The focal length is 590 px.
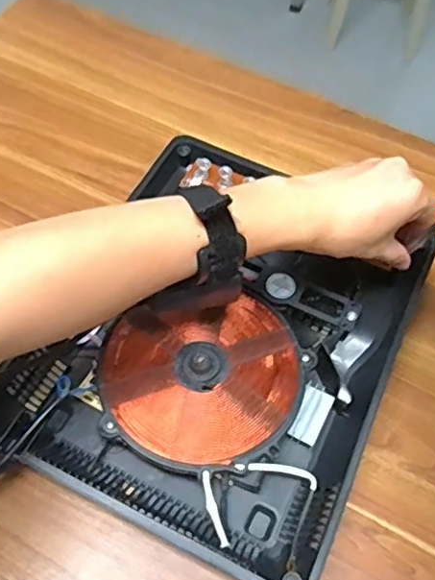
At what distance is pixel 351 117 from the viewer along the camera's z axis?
27.13 inches

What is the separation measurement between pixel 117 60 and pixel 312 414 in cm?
50.1

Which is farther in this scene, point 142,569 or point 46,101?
point 46,101

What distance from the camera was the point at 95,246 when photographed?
1.060 feet

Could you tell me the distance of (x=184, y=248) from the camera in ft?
1.16

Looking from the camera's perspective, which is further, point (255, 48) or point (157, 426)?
point (255, 48)

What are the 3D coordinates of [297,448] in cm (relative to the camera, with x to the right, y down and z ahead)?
(6.3, 12.6, 46.4)

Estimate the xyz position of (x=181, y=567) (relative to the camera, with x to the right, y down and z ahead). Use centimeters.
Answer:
(-2.7, 20.4, 43.0)

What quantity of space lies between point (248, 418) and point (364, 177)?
0.20m

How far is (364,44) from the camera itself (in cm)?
194.7

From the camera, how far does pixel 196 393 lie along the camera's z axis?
45.0cm

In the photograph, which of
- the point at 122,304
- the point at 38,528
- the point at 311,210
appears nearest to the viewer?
the point at 122,304

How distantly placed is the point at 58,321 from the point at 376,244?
9.43 inches

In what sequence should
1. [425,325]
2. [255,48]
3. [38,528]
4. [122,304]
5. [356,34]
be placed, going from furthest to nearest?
1. [255,48]
2. [356,34]
3. [425,325]
4. [38,528]
5. [122,304]

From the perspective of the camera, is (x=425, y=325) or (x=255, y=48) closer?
(x=425, y=325)

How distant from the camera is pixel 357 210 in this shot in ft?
1.35

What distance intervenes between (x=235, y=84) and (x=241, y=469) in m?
0.47

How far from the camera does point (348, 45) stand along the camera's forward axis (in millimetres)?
1966

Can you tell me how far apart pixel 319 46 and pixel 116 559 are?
6.483ft

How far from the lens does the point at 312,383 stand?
47.6 cm

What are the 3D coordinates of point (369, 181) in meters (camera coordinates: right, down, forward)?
(0.107, -0.077, 0.419)

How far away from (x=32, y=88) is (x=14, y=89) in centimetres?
1.9

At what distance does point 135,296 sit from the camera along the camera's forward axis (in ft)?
1.19
